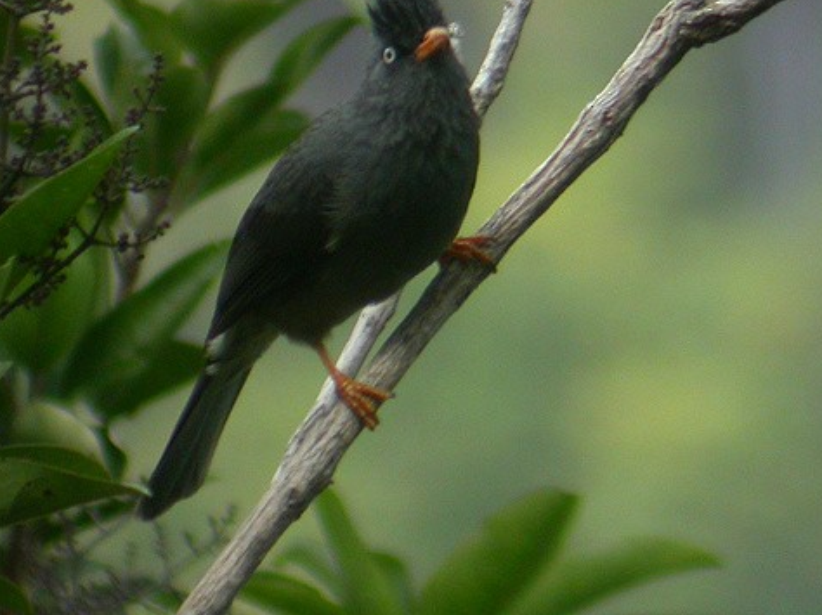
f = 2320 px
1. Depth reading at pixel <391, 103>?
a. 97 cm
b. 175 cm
a. 97 cm
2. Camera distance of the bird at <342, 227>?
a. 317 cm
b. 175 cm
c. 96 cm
c. 96 cm
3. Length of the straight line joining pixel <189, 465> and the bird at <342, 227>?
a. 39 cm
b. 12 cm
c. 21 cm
b. 12 cm
